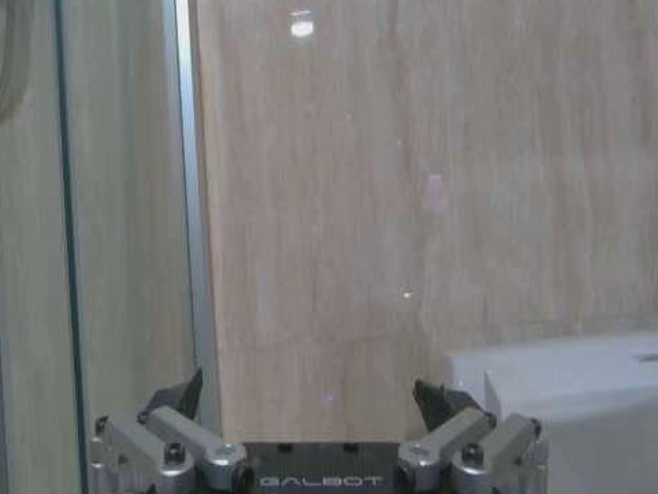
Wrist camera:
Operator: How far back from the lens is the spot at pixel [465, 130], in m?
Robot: 0.736 m.
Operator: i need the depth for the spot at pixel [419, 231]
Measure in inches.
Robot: 28.2 in.
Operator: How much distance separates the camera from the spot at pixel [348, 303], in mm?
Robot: 703 mm.
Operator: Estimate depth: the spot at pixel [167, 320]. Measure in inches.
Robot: 23.6 in.
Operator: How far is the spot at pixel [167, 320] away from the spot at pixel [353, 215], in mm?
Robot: 313 mm.
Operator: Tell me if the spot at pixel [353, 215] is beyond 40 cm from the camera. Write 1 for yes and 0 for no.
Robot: 1
